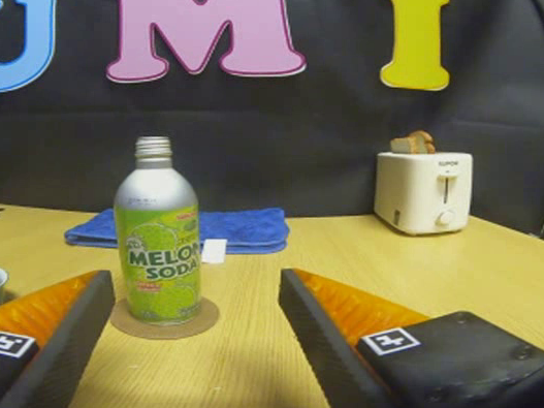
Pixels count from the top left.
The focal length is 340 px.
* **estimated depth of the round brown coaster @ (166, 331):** 25.8 centimeters
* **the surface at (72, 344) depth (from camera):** 8.8 centimeters
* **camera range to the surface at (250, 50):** 52.9 centimeters
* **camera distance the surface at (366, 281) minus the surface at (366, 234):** -18.0 centimeters
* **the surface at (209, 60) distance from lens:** 53.1 centimeters
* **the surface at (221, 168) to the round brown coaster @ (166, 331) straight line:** 40.9 centimeters
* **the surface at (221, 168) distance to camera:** 61.1 centimeters
